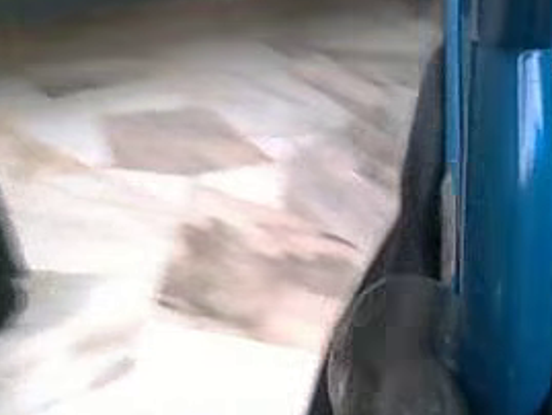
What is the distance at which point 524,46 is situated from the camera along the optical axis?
7.2 cm

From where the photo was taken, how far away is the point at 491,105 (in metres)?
0.07

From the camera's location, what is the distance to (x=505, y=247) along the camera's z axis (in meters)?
0.07

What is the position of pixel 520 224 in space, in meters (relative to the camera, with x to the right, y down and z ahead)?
(0.021, 0.001, 0.070)

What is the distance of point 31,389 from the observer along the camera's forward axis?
1144 millimetres

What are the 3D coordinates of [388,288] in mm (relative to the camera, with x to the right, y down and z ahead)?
(12, 9, 87)

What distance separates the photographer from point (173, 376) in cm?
116.1

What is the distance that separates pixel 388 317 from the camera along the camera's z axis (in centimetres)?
8.1

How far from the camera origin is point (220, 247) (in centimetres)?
140.0

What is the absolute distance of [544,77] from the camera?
0.236 ft

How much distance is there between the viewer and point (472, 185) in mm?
73
